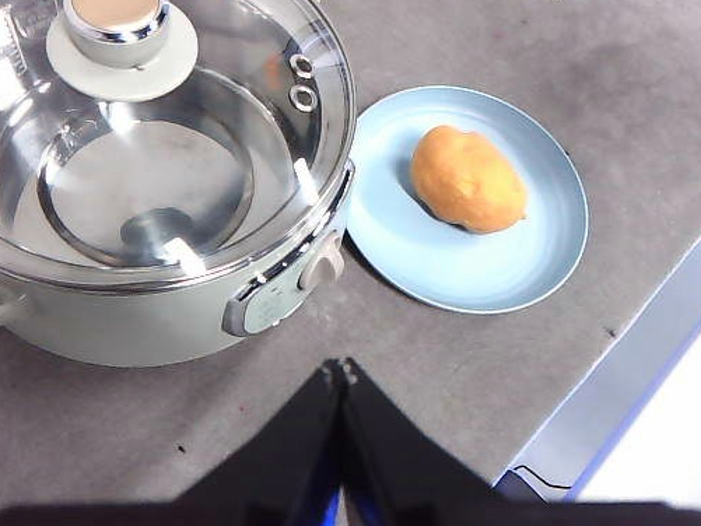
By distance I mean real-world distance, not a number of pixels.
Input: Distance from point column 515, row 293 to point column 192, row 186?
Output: Looks like 24.4 centimetres.
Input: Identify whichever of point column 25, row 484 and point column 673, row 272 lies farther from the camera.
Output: Point column 673, row 272 is deeper.
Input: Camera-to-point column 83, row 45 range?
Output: 28.9 centimetres or so.
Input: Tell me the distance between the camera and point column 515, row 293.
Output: 47.1 centimetres.
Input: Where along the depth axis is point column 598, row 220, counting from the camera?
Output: 52.4 centimetres or so.
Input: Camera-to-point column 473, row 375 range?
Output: The camera is 44.7 centimetres from point column 473, row 375.
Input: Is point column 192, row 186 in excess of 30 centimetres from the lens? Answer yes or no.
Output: Yes
